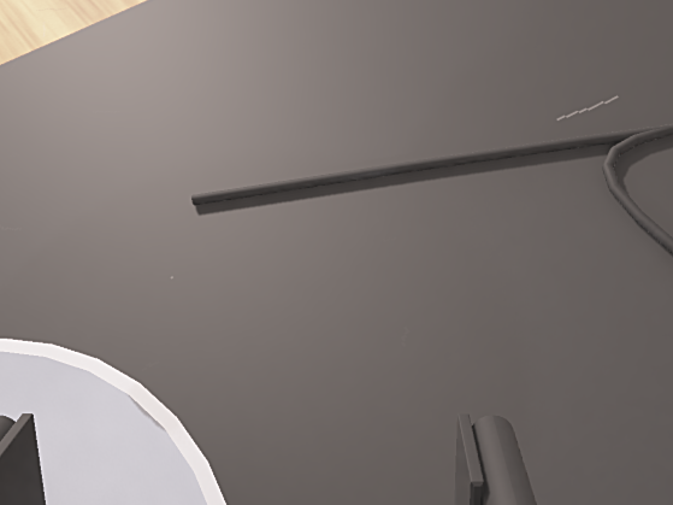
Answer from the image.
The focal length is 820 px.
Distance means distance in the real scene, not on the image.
The Euclidean distance from pixel [186, 233] to pixel [140, 464] measures 8.1 cm.
The distance of pixel [379, 282] from pixel [140, 130] is about 10.4 cm.
The real-world distance between pixel [7, 71] and pixel [631, 16] is approximately 22.1 cm.
Of pixel [379, 282] and pixel [140, 130], the one nearer the lens is pixel [379, 282].
In this photo, of pixel [359, 338] and pixel [631, 16], the one closer to the camera is pixel [359, 338].
Depth comparison of pixel [7, 71] and pixel [140, 464]: the farther is pixel [7, 71].
Pixel [186, 233] is at a depth of 24.1 cm.
